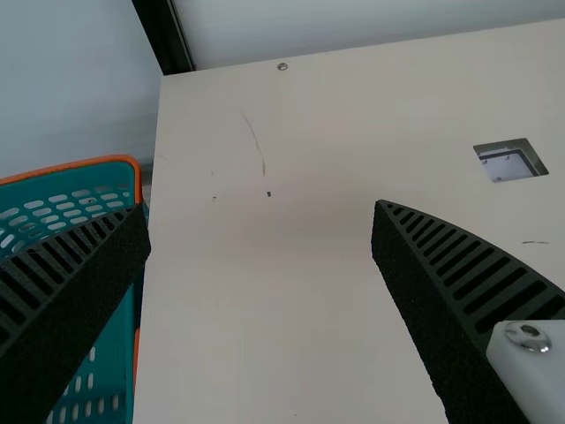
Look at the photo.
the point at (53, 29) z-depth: 441 mm
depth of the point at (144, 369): 287 mm
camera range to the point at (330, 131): 403 mm
